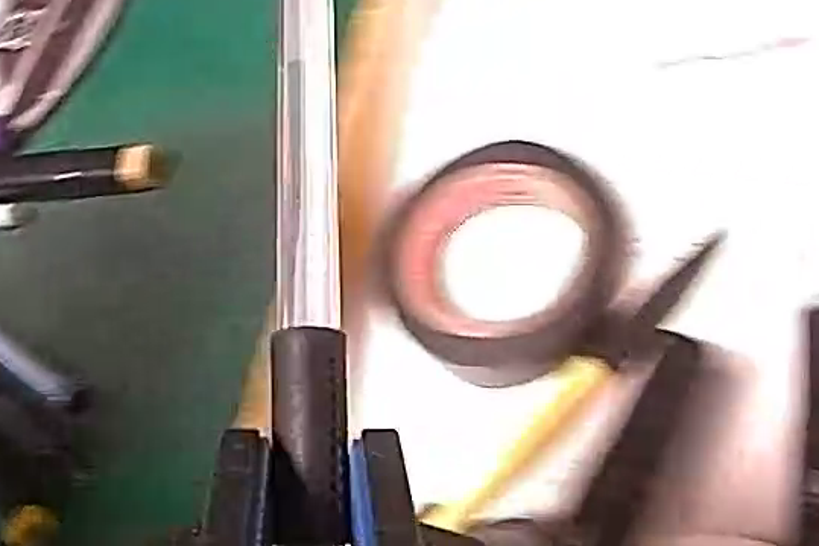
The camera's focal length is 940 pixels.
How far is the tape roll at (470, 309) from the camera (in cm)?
22.8
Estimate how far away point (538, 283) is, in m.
0.225
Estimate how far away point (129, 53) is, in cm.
34.8
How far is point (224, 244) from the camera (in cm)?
28.2
